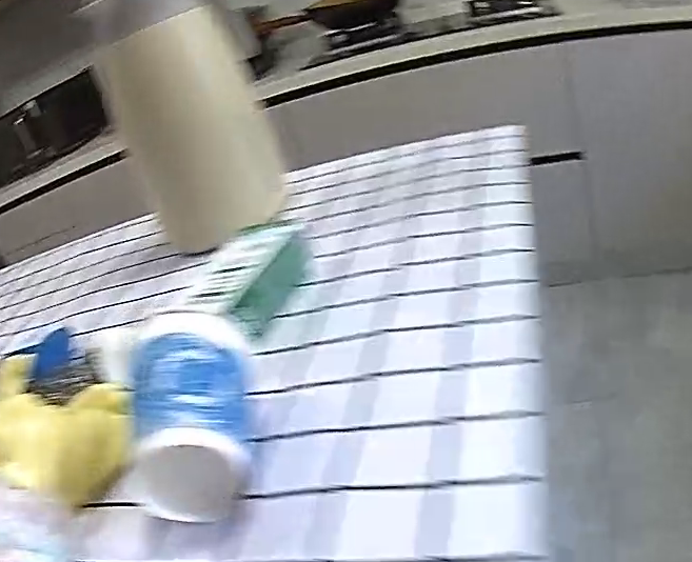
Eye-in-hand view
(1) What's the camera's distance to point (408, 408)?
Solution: 0.298 metres
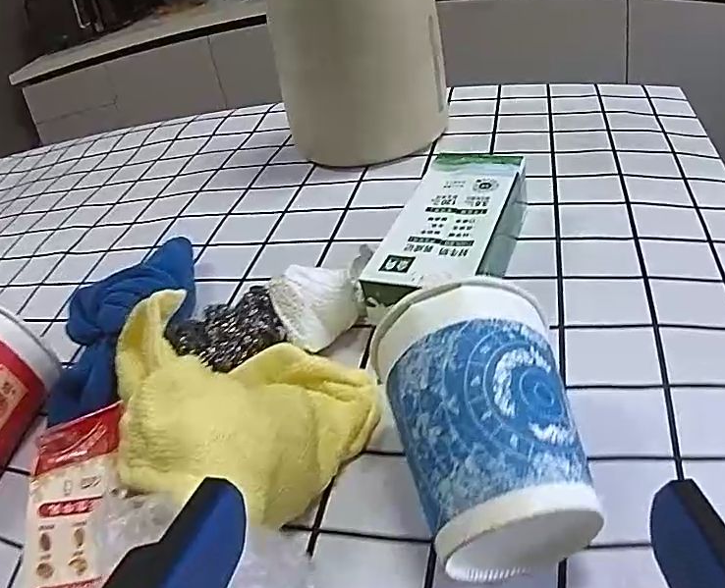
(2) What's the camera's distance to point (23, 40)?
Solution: 2.051 metres
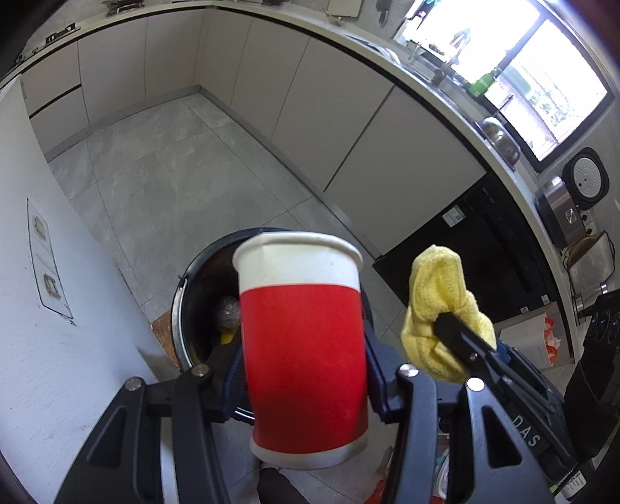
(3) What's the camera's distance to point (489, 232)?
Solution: 0.644 metres
